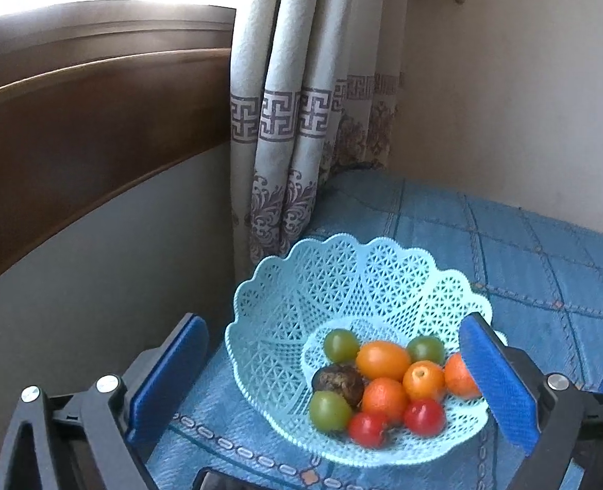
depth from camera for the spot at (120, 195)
24.4 cm
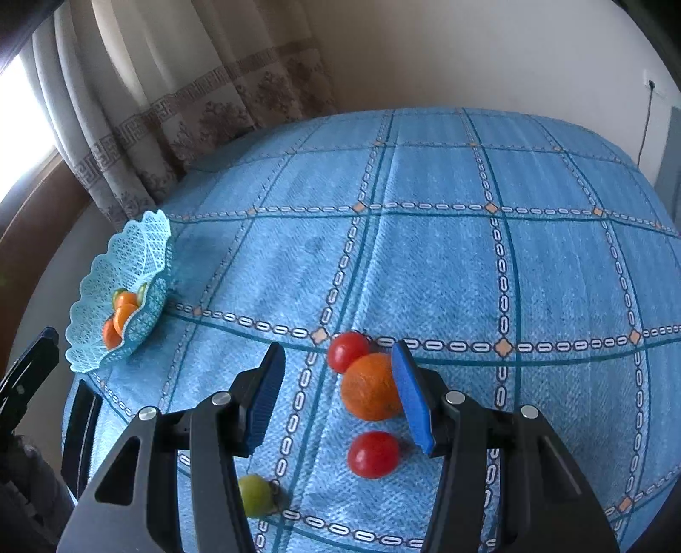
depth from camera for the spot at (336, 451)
13.4 cm
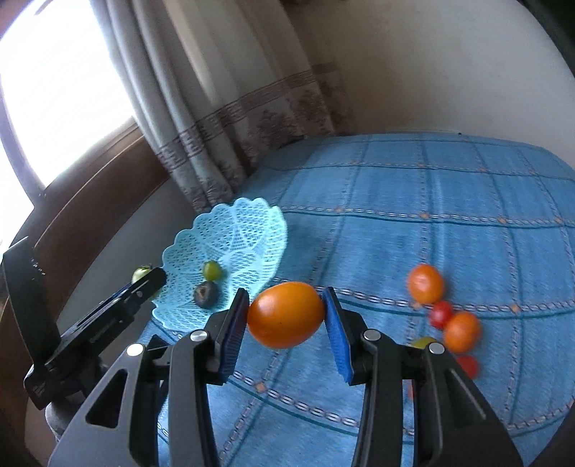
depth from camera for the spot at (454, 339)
13.0 cm
